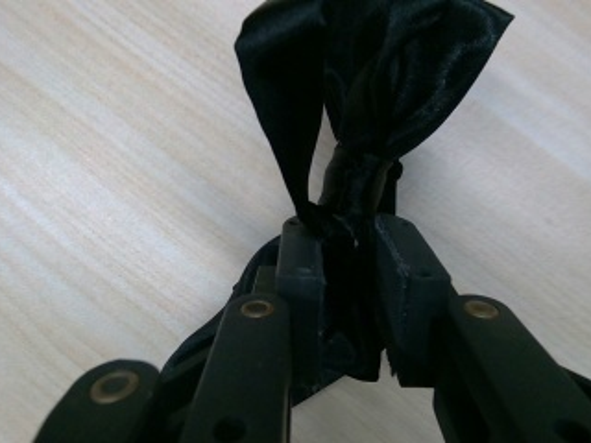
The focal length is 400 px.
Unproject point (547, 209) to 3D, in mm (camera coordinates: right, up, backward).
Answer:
(81, 4, -126)

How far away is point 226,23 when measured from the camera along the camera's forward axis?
136 millimetres

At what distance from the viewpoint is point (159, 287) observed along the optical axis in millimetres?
131

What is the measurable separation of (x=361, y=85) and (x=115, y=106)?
0.093m

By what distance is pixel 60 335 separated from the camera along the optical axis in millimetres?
131

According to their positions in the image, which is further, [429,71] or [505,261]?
[505,261]

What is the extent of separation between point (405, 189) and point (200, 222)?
6.7 cm

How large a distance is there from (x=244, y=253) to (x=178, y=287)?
0.024 metres

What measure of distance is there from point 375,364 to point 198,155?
85mm

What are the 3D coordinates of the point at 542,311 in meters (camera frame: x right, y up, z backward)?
(0.078, -0.029, -0.124)

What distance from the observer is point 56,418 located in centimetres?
5.3

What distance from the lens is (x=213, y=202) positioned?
5.19 inches

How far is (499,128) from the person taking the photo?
0.129 meters

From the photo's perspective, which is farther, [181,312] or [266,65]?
[181,312]

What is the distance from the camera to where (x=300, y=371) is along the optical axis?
79 mm

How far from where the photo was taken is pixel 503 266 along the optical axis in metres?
0.126

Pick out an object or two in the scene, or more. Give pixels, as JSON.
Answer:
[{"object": "black satin bow tie", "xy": [381, 74]}]
